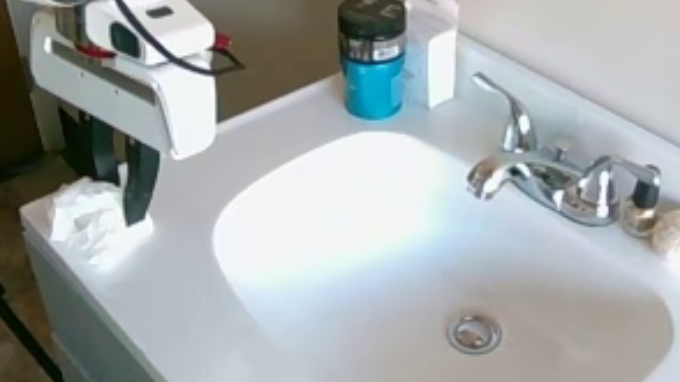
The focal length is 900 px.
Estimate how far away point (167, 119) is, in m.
0.683
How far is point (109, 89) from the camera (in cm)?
72.5
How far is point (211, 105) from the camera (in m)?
0.705
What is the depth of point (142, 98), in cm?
70.2
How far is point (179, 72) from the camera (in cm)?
68.0
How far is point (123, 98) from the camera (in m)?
0.717
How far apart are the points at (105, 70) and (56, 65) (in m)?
0.067
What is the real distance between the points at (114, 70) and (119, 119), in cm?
4.0
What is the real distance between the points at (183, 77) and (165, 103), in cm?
2.4
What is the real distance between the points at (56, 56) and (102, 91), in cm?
6.4
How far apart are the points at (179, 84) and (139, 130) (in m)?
0.068
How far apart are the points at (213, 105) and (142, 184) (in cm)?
11.2
